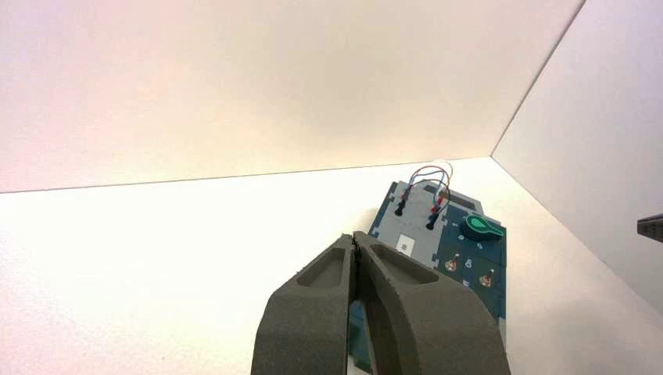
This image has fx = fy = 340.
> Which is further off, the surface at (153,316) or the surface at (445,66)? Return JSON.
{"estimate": "surface at (445,66)"}
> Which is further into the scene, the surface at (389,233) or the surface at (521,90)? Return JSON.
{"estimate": "surface at (521,90)"}
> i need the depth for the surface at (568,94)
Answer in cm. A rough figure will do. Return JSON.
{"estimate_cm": 75}
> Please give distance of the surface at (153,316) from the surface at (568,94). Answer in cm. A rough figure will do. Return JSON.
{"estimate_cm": 91}
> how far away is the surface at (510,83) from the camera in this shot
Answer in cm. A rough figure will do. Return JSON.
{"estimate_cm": 80}
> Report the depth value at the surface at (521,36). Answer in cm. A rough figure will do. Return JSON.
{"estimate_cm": 71}
